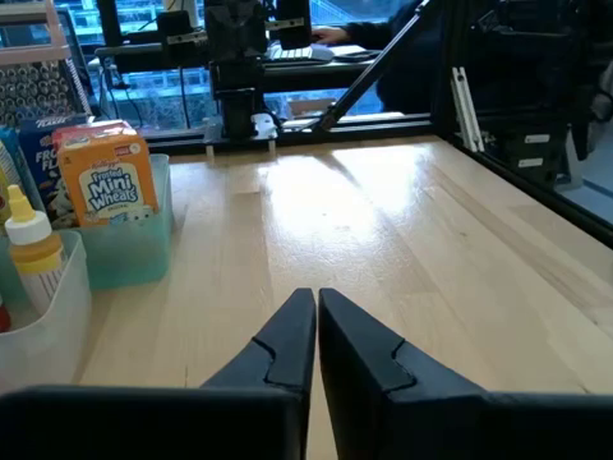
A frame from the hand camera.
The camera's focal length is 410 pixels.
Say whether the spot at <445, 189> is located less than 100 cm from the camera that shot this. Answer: Yes.
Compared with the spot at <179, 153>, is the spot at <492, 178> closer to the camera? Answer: Yes.
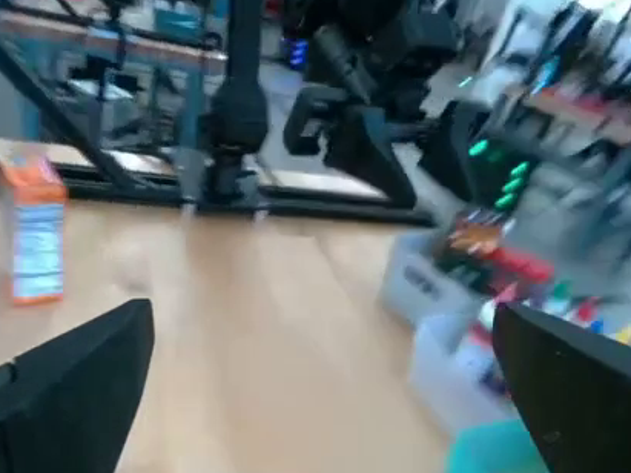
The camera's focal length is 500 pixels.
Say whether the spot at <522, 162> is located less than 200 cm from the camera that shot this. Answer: No.
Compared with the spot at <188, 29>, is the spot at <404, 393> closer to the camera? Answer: Yes.
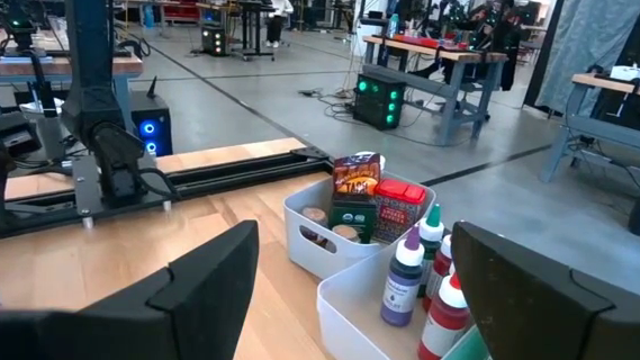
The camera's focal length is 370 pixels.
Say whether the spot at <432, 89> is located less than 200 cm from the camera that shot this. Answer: No.
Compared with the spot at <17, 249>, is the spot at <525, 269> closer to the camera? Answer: Yes.
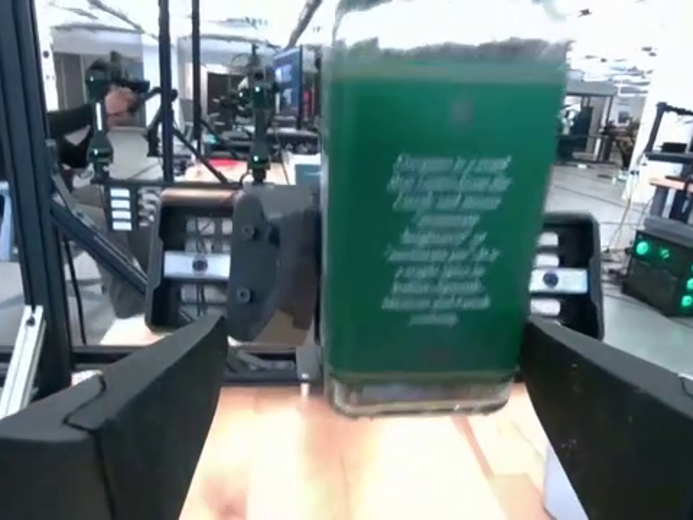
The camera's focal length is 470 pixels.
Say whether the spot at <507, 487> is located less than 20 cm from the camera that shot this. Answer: No.
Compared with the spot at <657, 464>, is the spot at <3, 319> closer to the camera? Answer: No.
